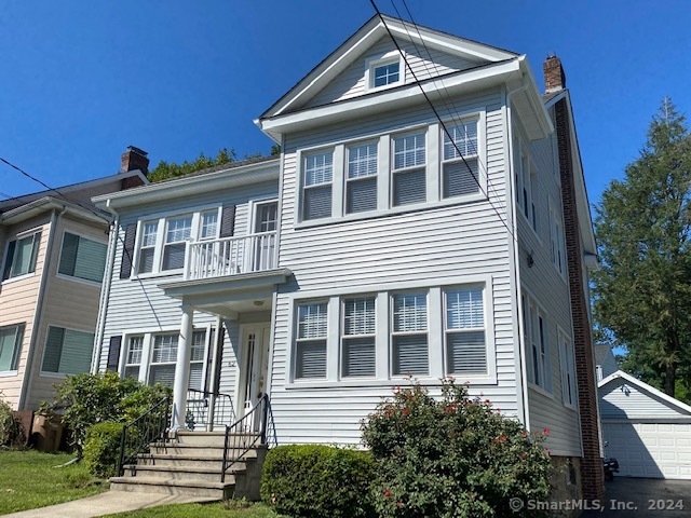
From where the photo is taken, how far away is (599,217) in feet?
137

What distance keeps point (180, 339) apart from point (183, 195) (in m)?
4.76

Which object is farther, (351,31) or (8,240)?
(8,240)

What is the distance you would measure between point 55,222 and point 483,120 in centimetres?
1356

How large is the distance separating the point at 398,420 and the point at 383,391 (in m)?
1.17

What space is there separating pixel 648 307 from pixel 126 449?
33.1 m

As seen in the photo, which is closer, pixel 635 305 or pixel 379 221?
pixel 379 221

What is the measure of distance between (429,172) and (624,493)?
13.4m

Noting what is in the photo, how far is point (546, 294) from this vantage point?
12.3 meters

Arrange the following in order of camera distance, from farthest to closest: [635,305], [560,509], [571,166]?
[635,305] → [571,166] → [560,509]

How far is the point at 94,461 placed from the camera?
427 inches

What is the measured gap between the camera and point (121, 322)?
1551cm

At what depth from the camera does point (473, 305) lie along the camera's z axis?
31.9 feet

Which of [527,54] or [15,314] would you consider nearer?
[527,54]

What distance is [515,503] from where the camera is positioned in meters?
7.63

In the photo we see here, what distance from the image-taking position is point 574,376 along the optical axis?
14695 mm

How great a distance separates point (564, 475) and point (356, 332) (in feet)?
16.2

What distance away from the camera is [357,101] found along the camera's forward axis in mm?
11367

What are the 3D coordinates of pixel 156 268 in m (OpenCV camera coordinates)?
(-4.89, 0.24, 15.45)

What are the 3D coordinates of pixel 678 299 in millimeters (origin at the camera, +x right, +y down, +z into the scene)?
(19664, 2390, 35312)

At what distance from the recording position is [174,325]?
48.1 feet

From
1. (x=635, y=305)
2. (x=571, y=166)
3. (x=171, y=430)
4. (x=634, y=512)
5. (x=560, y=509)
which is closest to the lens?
(x=560, y=509)

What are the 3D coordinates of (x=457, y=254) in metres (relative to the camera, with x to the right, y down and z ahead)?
(1.87, -0.08, 10.02)
